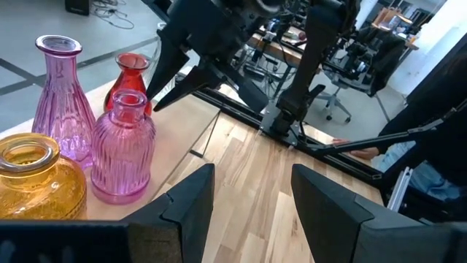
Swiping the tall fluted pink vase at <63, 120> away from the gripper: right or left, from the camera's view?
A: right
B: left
B
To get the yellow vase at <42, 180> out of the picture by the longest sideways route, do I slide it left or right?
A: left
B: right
B
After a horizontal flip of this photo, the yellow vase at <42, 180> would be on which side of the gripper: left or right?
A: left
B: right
B
